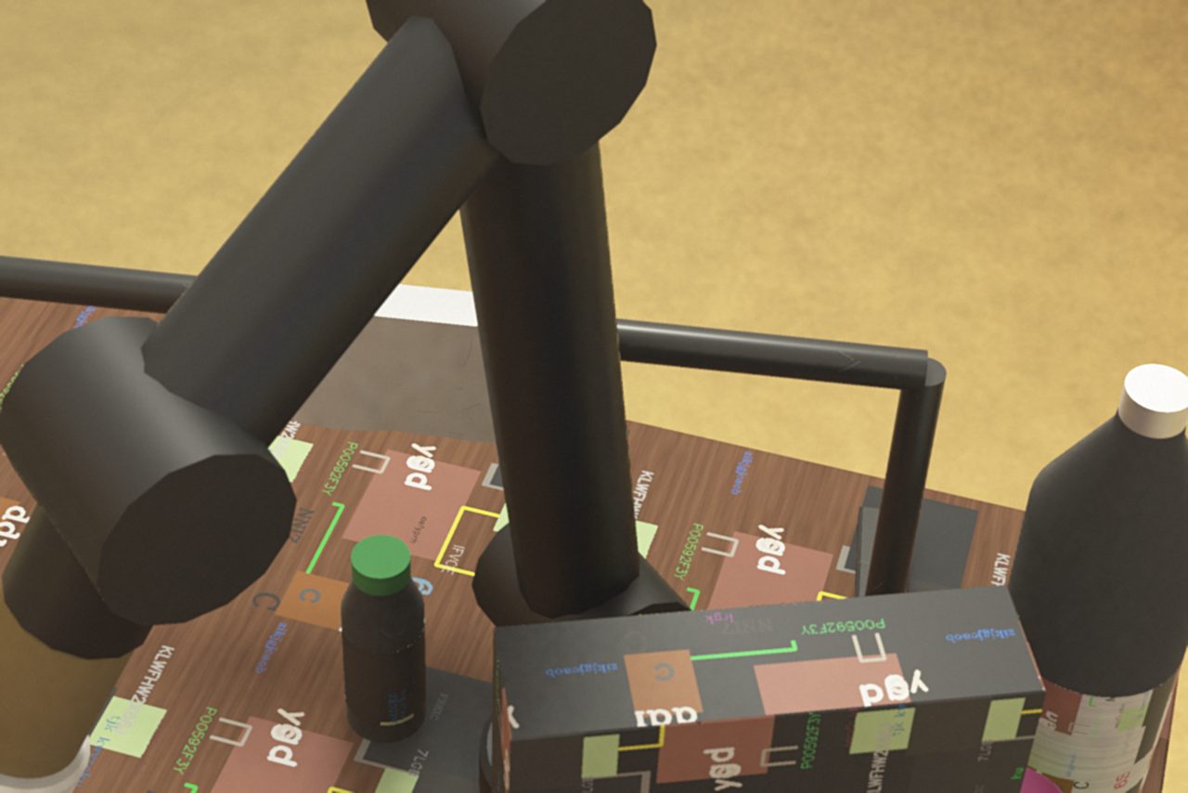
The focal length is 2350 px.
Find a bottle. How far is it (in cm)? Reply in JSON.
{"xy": [383, 643], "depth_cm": 119.8}
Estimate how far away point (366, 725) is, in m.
1.247
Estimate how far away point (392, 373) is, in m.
1.219
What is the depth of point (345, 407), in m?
1.236
